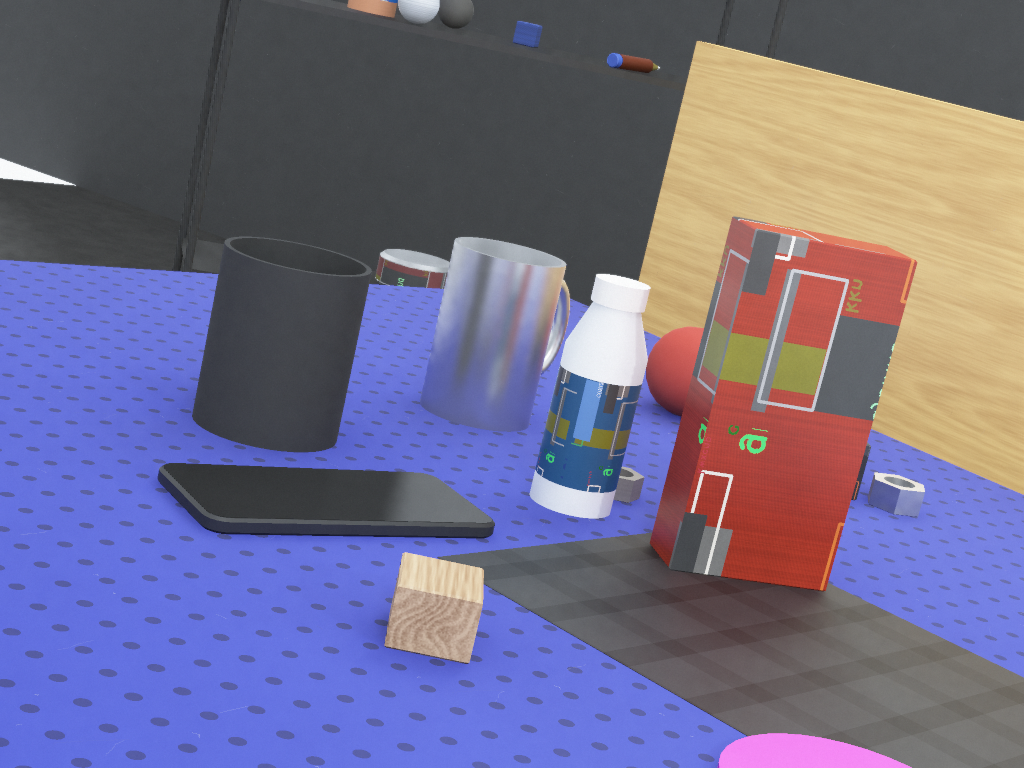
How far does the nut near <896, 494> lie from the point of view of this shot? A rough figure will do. Looks like 1111 mm.
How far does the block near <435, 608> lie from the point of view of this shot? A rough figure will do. Looks like 719 mm.
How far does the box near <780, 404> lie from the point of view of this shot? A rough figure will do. Looks like 891 mm.
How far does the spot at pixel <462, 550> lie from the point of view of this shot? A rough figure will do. Looks like 863 mm.
